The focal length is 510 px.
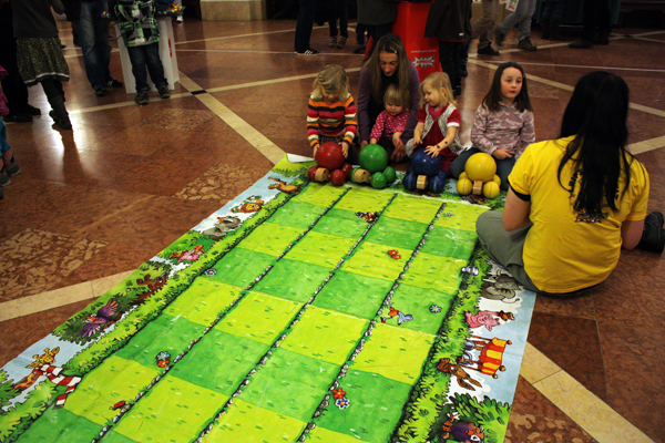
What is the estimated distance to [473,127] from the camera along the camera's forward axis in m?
4.28

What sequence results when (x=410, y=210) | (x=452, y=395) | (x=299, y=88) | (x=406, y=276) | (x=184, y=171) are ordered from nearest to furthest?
(x=452, y=395) < (x=406, y=276) < (x=410, y=210) < (x=184, y=171) < (x=299, y=88)

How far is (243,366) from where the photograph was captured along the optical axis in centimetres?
256

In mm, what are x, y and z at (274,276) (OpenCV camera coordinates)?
(-371, 350, 3223)

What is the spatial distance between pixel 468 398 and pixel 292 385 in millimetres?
833

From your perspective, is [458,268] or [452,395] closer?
[452,395]

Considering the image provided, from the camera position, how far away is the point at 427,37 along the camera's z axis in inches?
237

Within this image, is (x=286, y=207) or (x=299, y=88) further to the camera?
(x=299, y=88)

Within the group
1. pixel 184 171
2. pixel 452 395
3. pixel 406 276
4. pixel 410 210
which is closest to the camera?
pixel 452 395

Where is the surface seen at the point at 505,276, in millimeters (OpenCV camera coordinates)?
(1091, 345, 3182)

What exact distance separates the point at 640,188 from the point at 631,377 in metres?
0.94

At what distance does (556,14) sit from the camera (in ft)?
32.2

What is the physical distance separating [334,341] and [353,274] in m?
0.62

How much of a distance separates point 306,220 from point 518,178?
1.65 metres

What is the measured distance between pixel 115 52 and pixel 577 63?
8.28m

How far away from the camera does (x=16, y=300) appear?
311 centimetres

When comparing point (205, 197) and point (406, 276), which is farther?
point (205, 197)

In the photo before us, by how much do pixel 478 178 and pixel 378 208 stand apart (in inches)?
33.3

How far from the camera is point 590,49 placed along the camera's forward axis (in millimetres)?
9180

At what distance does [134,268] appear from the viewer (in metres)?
3.38

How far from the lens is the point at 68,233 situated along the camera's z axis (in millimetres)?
3805

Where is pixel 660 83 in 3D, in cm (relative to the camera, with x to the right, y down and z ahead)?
(449, -189, 693)

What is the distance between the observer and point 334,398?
7.78 feet
